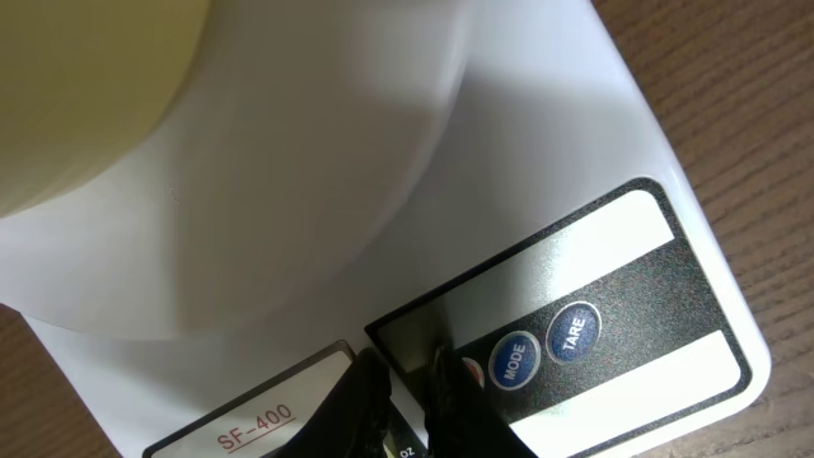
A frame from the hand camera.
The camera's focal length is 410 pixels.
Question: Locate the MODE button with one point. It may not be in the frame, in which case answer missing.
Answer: (514, 360)

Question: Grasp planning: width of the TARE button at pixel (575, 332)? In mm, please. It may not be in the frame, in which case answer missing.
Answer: 14 millimetres.

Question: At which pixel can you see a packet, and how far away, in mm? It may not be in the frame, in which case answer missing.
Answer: missing

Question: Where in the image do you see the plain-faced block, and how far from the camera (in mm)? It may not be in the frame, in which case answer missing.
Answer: missing

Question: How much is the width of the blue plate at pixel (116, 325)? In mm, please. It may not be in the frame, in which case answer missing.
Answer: missing

